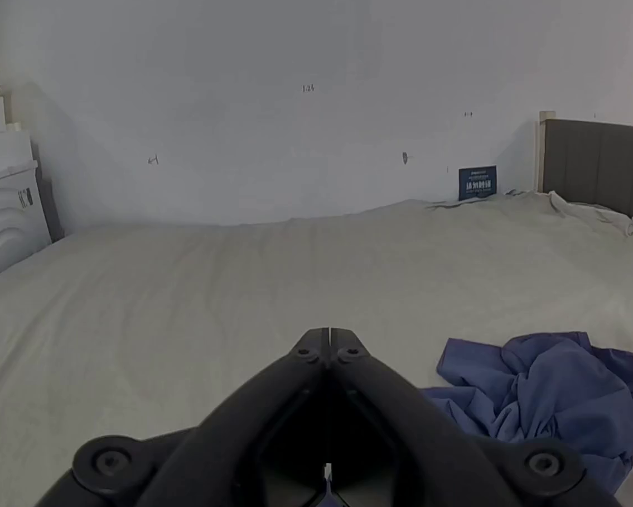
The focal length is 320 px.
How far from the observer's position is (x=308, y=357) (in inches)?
3.75

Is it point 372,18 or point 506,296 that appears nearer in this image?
point 506,296

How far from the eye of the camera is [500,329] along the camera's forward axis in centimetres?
46.1

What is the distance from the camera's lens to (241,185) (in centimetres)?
115.7

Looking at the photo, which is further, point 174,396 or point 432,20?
point 432,20

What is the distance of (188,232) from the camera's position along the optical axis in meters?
1.067

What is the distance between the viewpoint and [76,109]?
1019mm

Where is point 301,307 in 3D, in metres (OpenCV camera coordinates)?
(-0.029, 0.103, 0.600)

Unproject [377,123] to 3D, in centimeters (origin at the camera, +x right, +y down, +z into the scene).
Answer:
(22.1, -46.8, 106.2)

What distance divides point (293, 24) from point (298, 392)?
3.883ft

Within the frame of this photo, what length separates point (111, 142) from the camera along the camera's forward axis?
1084 mm

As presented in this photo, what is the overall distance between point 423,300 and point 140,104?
1197 mm

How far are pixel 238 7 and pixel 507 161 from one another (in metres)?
1.231

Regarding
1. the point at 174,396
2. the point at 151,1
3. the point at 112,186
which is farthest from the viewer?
the point at 112,186

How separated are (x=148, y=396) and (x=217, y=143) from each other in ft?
3.073

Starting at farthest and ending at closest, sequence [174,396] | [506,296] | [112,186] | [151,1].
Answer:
[112,186]
[151,1]
[506,296]
[174,396]

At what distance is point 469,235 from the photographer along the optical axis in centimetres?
78.9

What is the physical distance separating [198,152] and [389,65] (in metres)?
0.786

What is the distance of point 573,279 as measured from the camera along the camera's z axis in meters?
0.511

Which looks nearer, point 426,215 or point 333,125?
point 426,215

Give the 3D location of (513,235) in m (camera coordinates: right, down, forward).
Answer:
(0.520, -0.028, 0.736)

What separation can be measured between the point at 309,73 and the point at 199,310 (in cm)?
86.5

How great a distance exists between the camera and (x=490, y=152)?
1100 millimetres
